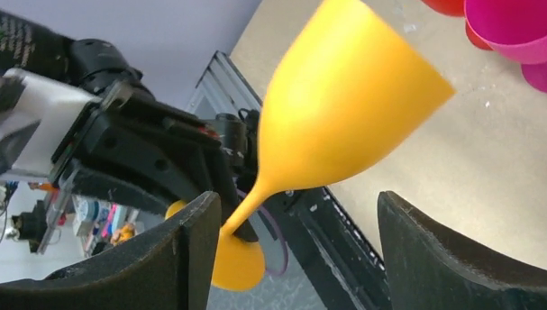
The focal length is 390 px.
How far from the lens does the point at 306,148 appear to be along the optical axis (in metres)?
0.199

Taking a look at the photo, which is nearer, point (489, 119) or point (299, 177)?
point (299, 177)

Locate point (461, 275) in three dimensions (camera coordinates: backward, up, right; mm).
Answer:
(-69, -22, 35)

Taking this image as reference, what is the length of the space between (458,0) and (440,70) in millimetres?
167

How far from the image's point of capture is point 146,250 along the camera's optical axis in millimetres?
89

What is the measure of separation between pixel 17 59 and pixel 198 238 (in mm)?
225

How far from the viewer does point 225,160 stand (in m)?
0.302

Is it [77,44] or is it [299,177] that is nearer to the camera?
[299,177]

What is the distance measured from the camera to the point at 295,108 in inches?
7.68

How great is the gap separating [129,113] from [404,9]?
0.425 m

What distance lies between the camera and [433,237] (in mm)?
93

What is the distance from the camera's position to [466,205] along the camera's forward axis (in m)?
0.437

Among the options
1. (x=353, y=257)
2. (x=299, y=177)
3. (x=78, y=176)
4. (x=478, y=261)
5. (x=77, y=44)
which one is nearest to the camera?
(x=478, y=261)

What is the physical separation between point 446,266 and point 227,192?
0.219 m

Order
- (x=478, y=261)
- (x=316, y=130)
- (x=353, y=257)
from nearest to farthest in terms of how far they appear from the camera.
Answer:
(x=478, y=261) < (x=316, y=130) < (x=353, y=257)

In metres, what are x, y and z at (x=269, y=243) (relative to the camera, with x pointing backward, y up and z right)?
(-0.651, -0.147, -0.005)

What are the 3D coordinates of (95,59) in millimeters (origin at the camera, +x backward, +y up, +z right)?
(-308, 73, -136)

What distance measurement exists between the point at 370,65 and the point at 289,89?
0.146 feet

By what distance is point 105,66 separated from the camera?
0.304 meters

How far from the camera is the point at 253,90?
29.35 inches

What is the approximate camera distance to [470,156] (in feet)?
1.447

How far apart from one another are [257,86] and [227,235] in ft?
1.714
